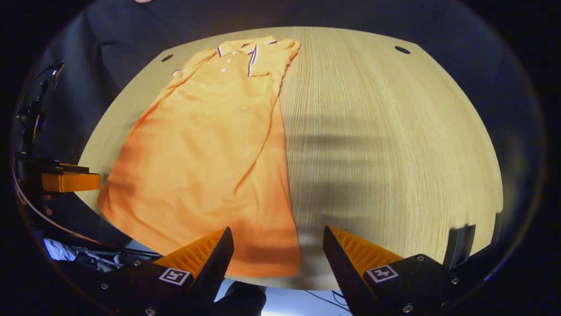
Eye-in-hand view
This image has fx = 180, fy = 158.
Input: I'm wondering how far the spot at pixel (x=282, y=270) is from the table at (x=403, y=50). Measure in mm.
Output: Somewhere around 671mm.
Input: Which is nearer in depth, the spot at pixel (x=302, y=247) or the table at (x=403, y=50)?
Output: The spot at pixel (x=302, y=247) is in front.
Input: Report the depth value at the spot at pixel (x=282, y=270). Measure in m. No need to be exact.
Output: About 0.16m from the camera.
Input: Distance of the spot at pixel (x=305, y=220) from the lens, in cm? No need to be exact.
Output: Looks like 18cm.
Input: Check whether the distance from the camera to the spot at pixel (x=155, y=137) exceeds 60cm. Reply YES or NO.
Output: NO
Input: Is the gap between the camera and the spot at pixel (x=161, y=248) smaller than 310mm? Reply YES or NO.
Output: YES
